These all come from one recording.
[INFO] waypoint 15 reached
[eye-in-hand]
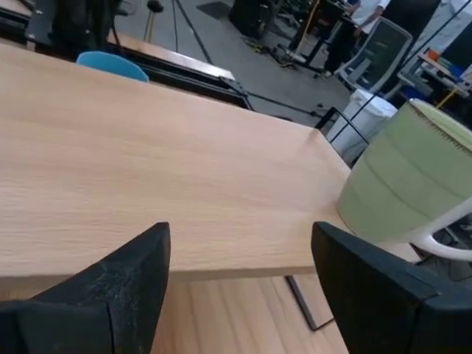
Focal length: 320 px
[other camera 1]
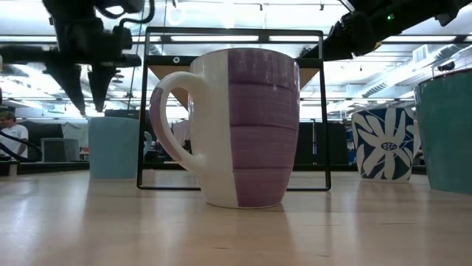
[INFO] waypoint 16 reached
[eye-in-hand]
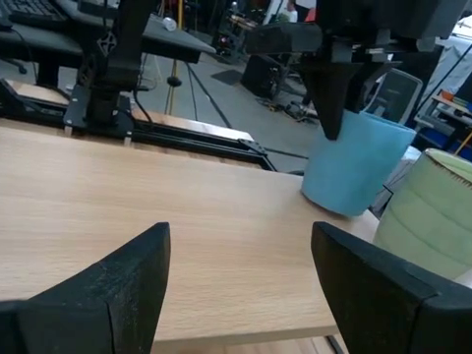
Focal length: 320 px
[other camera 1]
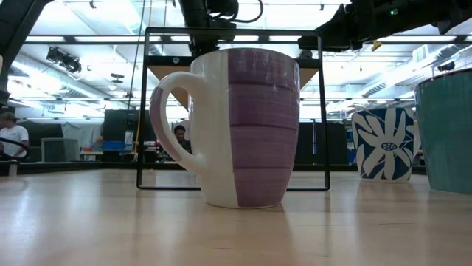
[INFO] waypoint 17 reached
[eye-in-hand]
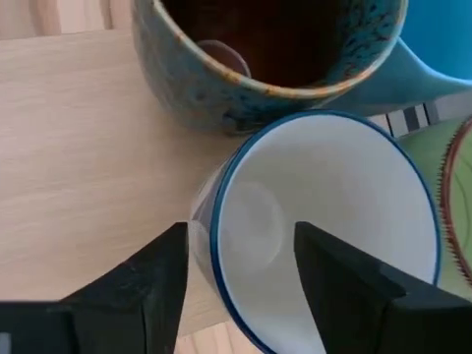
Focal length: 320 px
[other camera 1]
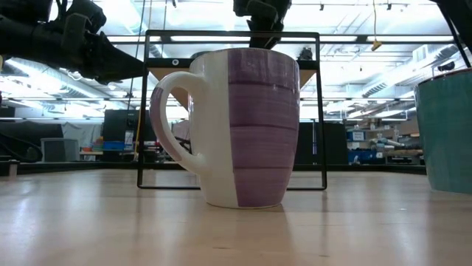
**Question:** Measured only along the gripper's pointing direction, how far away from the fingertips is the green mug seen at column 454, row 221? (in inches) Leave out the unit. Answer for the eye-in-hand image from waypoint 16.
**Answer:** 4.0

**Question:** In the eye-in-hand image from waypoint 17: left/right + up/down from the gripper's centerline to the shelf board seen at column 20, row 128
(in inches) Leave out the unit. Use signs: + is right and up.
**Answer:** [-5.0, 0.7]

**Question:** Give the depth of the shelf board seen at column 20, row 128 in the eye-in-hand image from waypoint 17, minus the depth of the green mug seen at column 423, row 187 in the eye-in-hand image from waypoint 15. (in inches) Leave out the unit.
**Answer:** -1.4

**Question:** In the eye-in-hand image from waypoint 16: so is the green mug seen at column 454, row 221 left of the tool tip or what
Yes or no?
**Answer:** No

